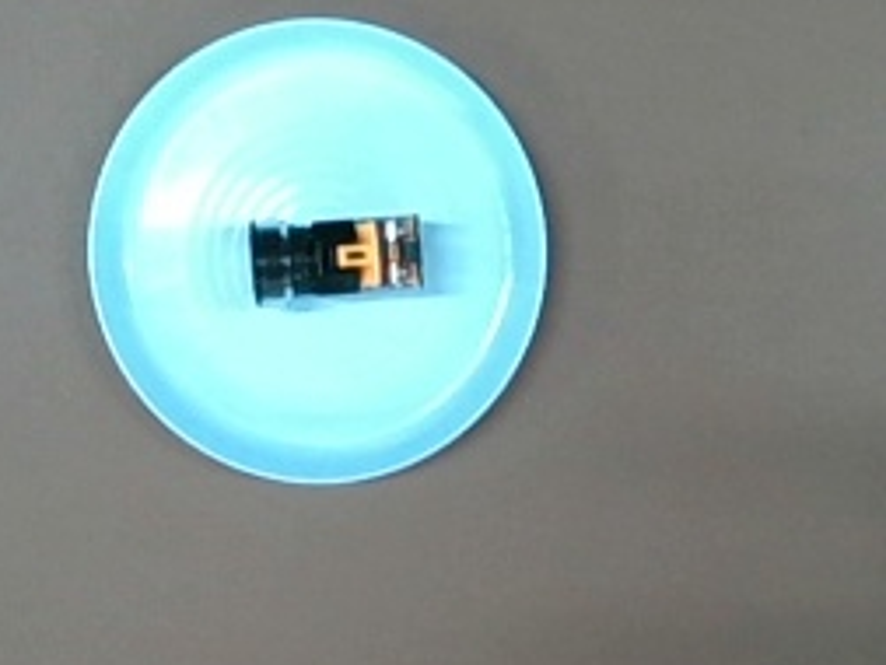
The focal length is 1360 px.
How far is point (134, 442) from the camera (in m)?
0.58
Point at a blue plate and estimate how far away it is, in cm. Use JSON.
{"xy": [295, 120], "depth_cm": 55.4}
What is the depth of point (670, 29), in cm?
55.5
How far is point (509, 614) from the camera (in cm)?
59.2
